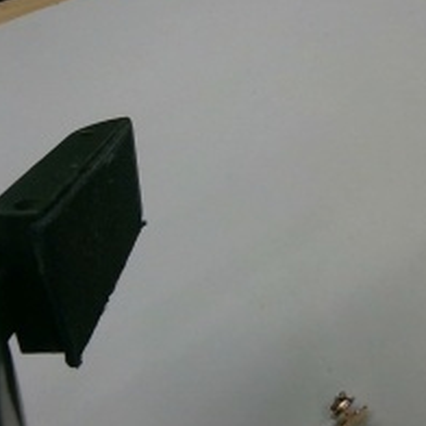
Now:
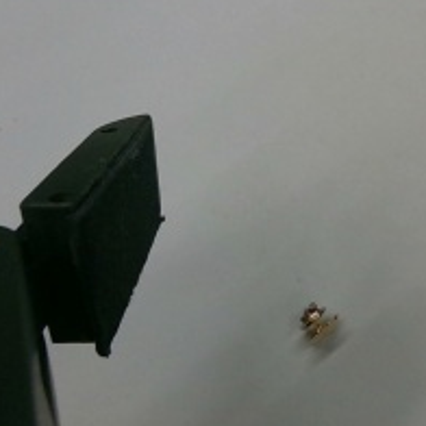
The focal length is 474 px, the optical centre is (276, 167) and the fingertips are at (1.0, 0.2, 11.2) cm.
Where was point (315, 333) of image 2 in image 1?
[345, 421]
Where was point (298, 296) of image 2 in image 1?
[328, 385]
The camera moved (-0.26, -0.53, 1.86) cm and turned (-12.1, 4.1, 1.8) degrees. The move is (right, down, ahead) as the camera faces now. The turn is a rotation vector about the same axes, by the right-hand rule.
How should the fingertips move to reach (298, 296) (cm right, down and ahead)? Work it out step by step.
Match in image 1: (328, 385)
Lens distortion: small
With the camera's turn undone = (328, 385) rotated by (12.1, -4.1, -1.8) degrees = (296, 271)
Shift in y = 271 - 296 = -25 px
Pixels from centre = 271 - 167 = 104 px
Depth = (focal length · move down - pixels from centre · move ahead) / shift = (474 · (-0.53) - 104 · 1.86) / (-25) = (-251.22 - 193.44) / (-25) = -444.66 / (-25) = 17.8 cm
Right of the camera = (x - centre x) · depth / focal length = (298 - 276) · 17.8 / 474 = 0.8 cm
Down from the camera = (y - centre y) · depth / focal length = (296 - 167) · 17.8 / 474 = 4.8 cm
From the fingertips = (right, down, depth) - fingertips = (0.8, 4.8, 17.8) - (1.0, 0.2, 11.2) = (-0.2, 4.6, 6.6) cm
Between the fingers? no
